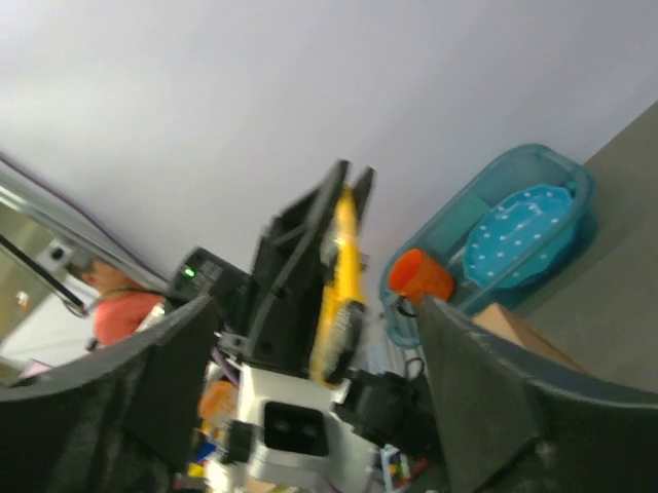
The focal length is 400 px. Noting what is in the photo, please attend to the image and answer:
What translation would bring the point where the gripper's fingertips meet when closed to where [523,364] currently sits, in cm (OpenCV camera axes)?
(4.4, 0.4, -6.6)

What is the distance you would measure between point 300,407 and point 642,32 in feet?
2.440

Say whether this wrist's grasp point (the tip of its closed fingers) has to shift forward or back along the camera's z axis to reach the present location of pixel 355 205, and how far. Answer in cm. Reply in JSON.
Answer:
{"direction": "forward", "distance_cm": 6.9}

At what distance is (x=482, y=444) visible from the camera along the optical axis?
8.9cm

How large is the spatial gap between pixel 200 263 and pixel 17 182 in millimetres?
610

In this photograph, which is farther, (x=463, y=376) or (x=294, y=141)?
(x=294, y=141)

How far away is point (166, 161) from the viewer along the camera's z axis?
711mm

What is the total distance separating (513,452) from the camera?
0.075 m

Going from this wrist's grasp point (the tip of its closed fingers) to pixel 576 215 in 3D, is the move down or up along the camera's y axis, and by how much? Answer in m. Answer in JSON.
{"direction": "up", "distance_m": 0.063}

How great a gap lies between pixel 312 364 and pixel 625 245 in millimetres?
472

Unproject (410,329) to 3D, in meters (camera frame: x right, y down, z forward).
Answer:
(0.136, 0.132, 0.669)

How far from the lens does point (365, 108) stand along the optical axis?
66.6cm

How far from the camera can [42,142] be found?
695 mm

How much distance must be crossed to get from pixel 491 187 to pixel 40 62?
774mm

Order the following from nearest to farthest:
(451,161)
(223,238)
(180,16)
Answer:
(180,16) < (451,161) < (223,238)

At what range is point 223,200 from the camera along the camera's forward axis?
74.7 cm

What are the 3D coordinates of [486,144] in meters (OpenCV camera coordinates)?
(0.273, -0.183, 0.693)

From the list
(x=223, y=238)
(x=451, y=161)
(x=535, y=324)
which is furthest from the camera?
(x=223, y=238)

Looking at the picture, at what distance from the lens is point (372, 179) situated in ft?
0.717

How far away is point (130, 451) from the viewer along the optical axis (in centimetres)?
7.7

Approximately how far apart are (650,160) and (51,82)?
0.909 metres

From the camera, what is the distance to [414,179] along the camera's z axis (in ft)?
2.384

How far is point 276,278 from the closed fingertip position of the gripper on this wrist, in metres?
0.110

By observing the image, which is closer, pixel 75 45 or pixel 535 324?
pixel 535 324

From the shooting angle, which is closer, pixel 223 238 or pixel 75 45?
pixel 75 45

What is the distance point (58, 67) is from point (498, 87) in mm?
706

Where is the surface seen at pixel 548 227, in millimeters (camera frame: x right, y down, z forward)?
(335, -34, 610)
